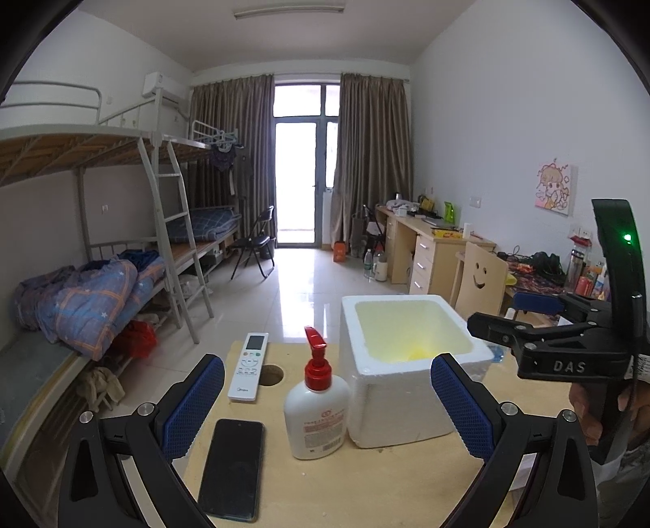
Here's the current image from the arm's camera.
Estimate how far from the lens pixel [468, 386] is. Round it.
8cm

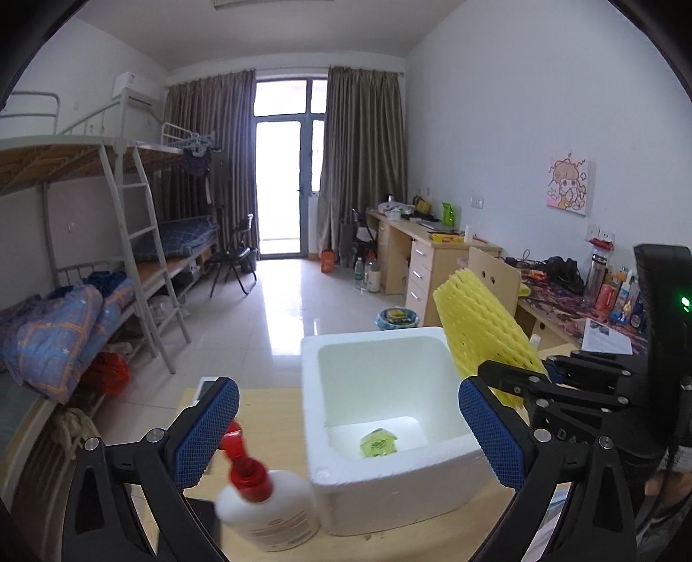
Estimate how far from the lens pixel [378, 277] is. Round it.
266cm

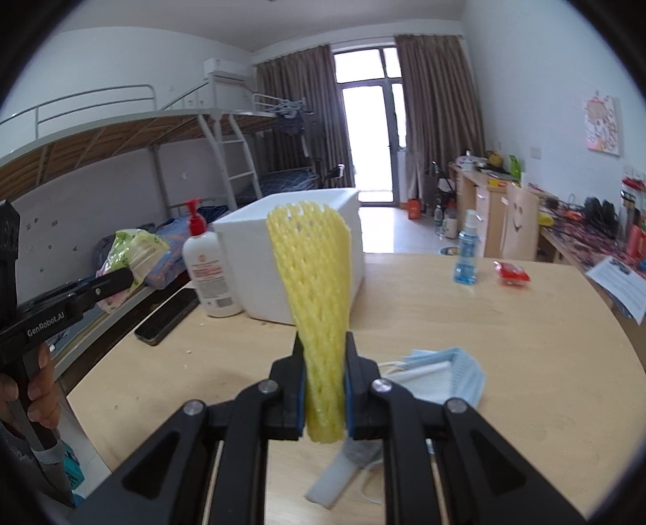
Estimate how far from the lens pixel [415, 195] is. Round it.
322cm

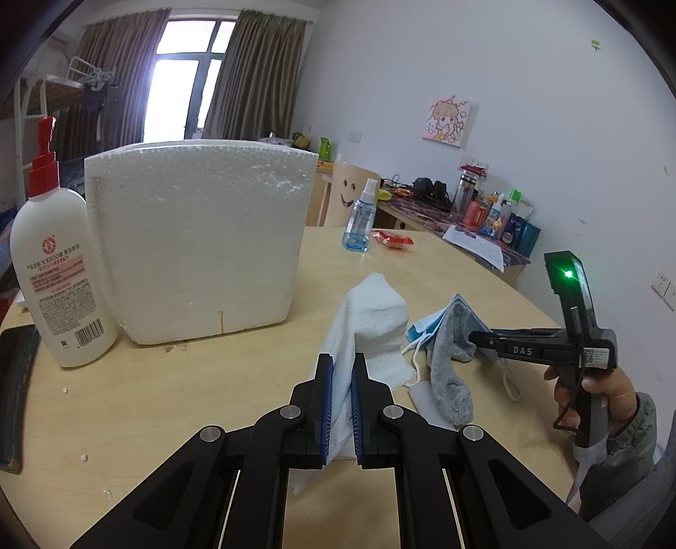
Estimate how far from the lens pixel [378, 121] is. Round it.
163cm

